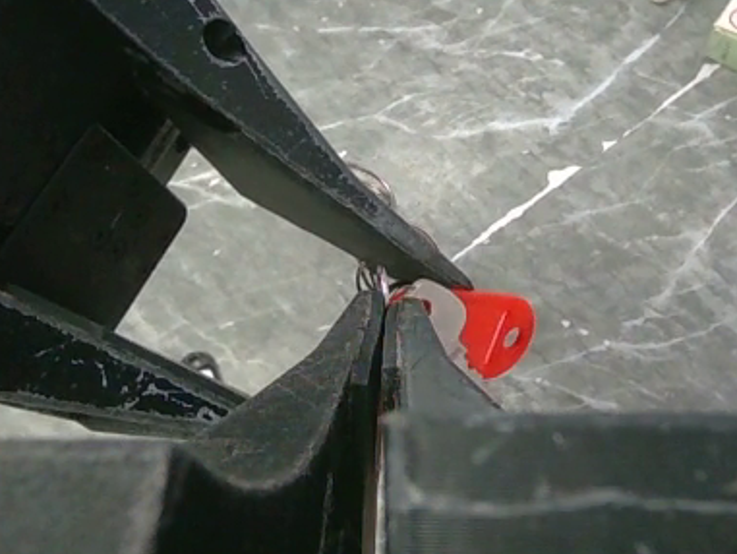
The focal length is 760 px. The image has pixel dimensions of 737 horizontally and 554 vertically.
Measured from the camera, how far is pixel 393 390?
0.318 feet

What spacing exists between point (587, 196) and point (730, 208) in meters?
0.08

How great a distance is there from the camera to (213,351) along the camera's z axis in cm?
44.6

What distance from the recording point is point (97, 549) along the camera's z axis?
3.3 centimetres

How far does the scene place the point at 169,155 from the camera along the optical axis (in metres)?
0.19

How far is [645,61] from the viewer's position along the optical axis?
470 mm

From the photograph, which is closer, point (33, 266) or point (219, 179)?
point (33, 266)

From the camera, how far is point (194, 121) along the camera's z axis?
0.16 meters

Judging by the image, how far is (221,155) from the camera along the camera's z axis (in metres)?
0.17

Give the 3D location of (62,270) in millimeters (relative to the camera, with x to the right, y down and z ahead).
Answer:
(-68, -2, 174)

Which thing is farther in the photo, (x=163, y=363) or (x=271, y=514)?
(x=163, y=363)

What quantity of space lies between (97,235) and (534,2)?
1.332ft

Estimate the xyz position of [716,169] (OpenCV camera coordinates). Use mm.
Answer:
(207, -64, 436)

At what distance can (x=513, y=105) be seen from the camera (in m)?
0.47

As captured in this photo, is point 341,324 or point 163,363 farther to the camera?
point 163,363

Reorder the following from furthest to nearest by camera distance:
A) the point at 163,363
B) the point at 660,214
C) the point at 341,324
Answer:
the point at 660,214, the point at 163,363, the point at 341,324

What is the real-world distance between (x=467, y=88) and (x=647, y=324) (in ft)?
0.61

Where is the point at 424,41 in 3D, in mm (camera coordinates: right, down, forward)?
(38, -158, 501)

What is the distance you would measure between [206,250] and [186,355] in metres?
0.07

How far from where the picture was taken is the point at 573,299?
1.387 feet

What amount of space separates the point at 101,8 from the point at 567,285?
0.34 meters

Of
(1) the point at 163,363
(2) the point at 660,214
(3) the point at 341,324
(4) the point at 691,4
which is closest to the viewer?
(3) the point at 341,324

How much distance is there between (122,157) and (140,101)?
0.01 meters
